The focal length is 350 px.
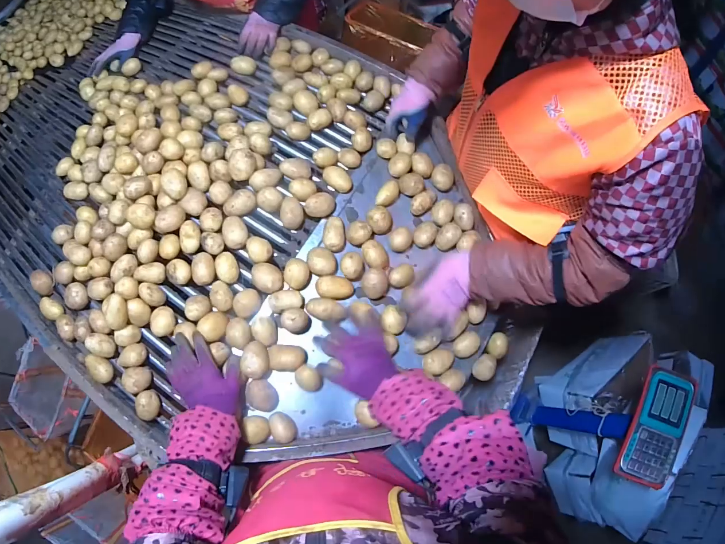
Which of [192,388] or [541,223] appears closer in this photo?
[192,388]

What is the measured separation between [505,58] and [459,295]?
1.284ft

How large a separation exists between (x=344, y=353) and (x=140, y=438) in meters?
0.401

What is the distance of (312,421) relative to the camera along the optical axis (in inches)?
23.84

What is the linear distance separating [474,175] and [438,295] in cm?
23.4

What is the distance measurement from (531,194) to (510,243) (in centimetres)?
8.6

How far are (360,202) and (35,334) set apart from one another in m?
0.733

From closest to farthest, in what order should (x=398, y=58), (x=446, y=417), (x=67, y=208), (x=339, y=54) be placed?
(x=446, y=417) → (x=67, y=208) → (x=339, y=54) → (x=398, y=58)

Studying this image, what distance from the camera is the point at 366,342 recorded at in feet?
1.884

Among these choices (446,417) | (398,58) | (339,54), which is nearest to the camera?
(446,417)

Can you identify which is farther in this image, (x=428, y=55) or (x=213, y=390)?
(x=428, y=55)

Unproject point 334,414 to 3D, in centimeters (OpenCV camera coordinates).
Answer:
(-4.3, 26.5, 62.2)

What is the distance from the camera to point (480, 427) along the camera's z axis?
15.66 inches

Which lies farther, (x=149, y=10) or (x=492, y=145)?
(x=149, y=10)

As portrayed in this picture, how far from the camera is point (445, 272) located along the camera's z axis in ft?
1.976

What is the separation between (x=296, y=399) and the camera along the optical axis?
0.607 meters

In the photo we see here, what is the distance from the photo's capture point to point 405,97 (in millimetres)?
663

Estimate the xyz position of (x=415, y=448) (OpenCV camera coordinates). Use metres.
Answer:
(0.085, 0.248, 0.454)

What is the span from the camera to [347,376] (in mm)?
564

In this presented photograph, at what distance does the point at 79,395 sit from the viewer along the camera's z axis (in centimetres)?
65.5

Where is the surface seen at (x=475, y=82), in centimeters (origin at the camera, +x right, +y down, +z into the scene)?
(18.6, -28.0, 46.4)

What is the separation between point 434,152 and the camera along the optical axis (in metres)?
0.781

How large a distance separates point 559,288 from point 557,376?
0.813 metres
